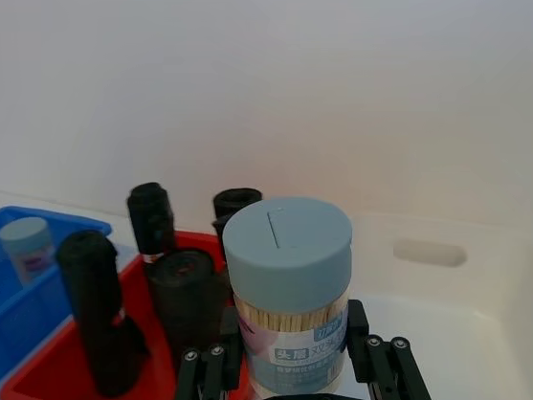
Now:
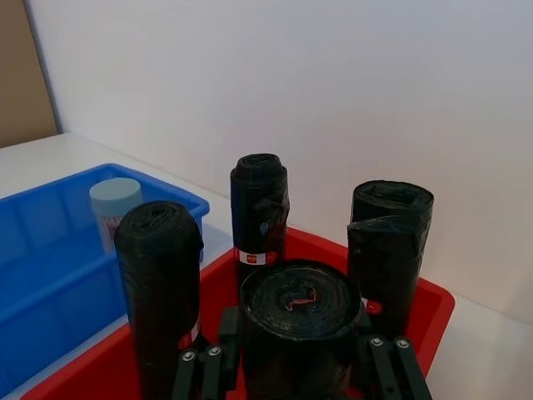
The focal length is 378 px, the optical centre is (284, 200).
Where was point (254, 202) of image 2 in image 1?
[148, 218]
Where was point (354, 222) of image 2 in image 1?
[216, 219]
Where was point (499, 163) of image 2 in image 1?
[315, 159]
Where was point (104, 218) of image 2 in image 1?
[18, 255]
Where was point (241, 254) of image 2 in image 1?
[145, 256]
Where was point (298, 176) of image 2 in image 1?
[177, 190]
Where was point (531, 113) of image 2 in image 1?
[326, 125]
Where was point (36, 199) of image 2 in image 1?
out of view
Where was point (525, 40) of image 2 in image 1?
[311, 81]
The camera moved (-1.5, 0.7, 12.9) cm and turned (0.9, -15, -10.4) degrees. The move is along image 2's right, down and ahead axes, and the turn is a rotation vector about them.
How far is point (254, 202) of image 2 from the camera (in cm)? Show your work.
In image 1: (148, 218)
Lens distortion: small
Corrected for the turn = (148, 218) rotated by (-0.9, 15, 10.4) degrees = (250, 208)
Parallax in y = 208 − 202 = 6 px, too small to triangulate
Estimated depth ≈ 25.8 cm
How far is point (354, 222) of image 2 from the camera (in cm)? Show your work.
In image 1: (216, 219)
Lens distortion: small
Corrected for the turn = (216, 219) rotated by (-0.9, 15, 10.4) degrees = (312, 221)
Parallax in x = 312 − 354 = -42 px
Pixels from centre = 312 − 284 = 28 px
Depth = (focal length × move right − pixels from centre × move ahead) / parallax = (378 × (-1.5) − 28 × 12.9) / (-42) = (-567 − 361.2) / (-42) = -928.2 / (-42) = 22.1 cm
